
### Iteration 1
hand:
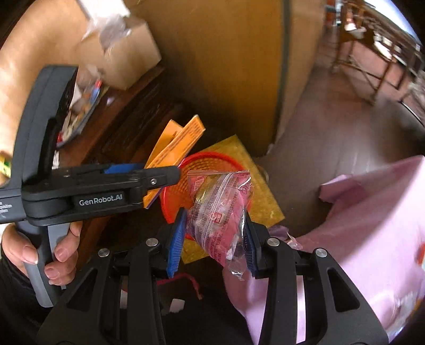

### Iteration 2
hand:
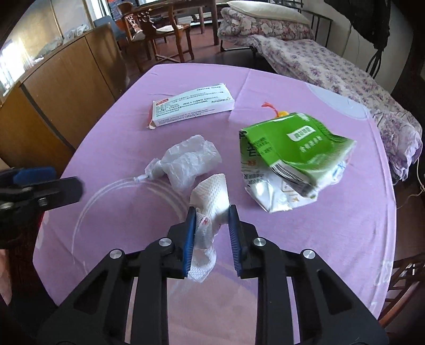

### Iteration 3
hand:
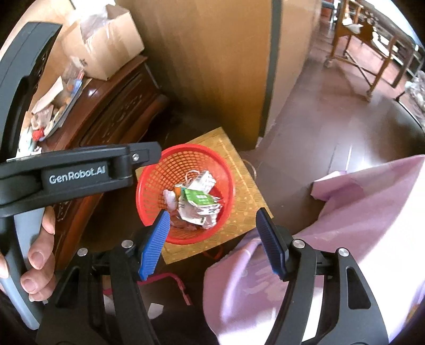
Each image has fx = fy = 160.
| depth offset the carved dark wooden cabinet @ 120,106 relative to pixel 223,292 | 29 cm. |
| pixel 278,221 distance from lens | 59 cm. |
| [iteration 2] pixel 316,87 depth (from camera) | 23 cm. |
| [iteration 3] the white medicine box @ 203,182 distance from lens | 42 cm. |
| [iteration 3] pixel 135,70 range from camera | 43 cm. |
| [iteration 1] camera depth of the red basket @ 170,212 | 38 cm. |
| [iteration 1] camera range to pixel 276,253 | 7 cm. |
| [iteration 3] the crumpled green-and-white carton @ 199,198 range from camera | 37 cm. |
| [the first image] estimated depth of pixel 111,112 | 45 cm. |
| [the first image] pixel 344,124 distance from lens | 71 cm. |
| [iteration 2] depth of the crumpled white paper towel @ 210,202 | 11 cm. |
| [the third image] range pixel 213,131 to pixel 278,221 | 43 cm. |
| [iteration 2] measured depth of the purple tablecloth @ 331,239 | 11 cm. |
